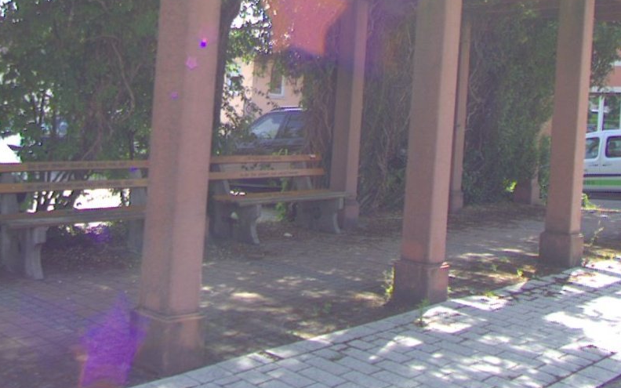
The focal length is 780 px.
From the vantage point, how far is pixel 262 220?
363 inches

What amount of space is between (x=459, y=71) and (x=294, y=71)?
11.6 feet

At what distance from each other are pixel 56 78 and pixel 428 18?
5974 millimetres

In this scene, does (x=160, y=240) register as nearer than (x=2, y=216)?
Yes

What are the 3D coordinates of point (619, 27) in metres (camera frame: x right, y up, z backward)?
(4.38, 2.37, -12.29)

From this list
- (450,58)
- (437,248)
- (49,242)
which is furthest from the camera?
(450,58)

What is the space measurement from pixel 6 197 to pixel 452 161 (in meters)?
7.43

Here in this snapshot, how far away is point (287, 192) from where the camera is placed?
8.90 meters

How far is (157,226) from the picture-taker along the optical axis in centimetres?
819

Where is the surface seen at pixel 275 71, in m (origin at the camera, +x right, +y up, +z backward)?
(-0.41, 1.39, -9.26)

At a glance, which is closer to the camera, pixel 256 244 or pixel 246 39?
pixel 256 244

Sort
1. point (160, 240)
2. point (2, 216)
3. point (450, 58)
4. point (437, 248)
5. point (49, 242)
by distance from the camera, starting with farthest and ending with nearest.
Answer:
point (450, 58)
point (2, 216)
point (437, 248)
point (160, 240)
point (49, 242)

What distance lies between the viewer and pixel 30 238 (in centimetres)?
817

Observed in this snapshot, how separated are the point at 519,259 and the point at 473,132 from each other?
470cm

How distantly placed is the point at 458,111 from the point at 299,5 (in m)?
3.79

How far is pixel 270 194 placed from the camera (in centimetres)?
829

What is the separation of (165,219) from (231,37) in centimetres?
207

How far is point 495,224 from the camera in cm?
1053

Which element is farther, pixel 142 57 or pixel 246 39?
pixel 246 39

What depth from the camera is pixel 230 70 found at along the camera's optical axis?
9.79m

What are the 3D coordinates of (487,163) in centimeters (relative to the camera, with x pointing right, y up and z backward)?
(262, 48, -1270)

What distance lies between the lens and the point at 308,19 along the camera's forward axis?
30.5ft

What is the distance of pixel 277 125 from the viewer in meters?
9.58
